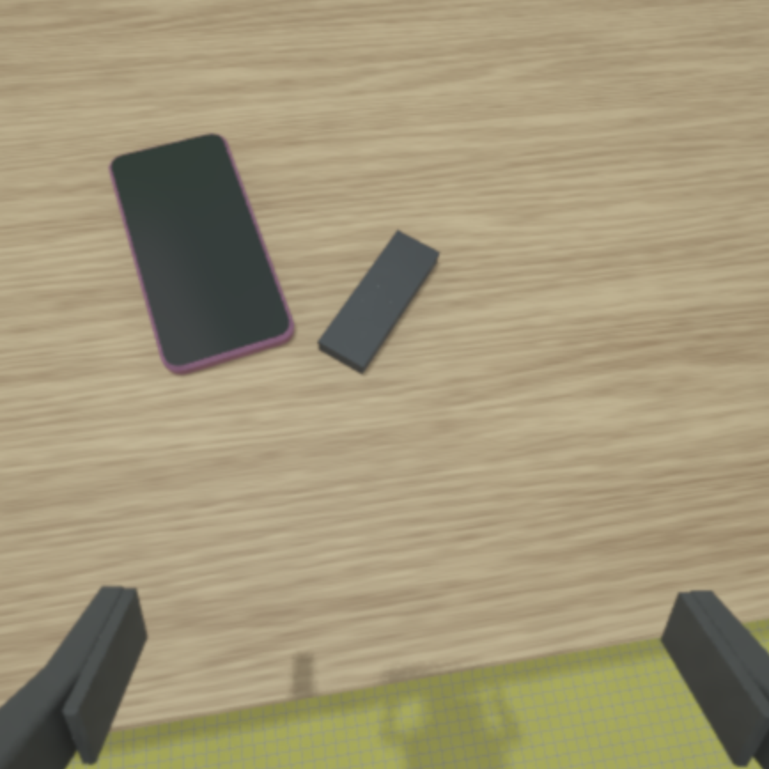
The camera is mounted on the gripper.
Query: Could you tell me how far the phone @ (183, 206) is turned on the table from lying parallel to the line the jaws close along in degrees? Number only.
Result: 69
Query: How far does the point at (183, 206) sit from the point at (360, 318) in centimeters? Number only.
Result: 12.1
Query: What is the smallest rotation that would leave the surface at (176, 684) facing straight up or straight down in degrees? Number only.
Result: 0
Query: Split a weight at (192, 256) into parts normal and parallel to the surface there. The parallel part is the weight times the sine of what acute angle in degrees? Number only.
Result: 0
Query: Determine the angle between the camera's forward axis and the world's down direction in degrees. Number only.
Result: 23
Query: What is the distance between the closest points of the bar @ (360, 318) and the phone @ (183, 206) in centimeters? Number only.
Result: 1.5
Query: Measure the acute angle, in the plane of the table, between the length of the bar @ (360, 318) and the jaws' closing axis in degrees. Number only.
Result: 59
